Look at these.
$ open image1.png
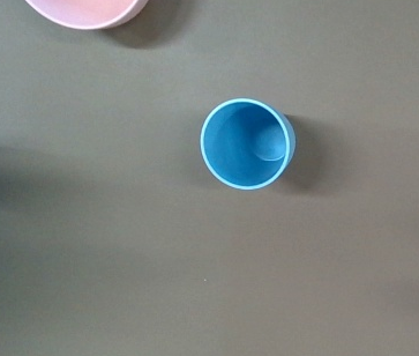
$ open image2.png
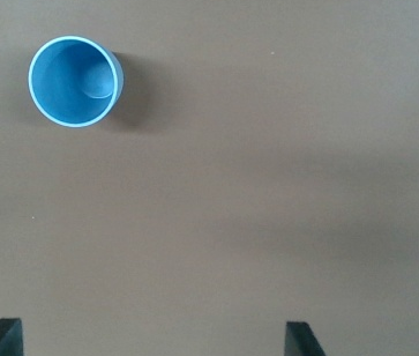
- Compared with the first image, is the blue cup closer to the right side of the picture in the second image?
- No
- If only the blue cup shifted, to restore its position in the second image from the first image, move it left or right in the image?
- Left
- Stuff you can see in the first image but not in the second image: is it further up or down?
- Up
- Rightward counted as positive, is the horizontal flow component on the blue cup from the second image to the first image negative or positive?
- Positive
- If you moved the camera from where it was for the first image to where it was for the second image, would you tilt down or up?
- Down
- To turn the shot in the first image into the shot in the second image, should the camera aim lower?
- Yes
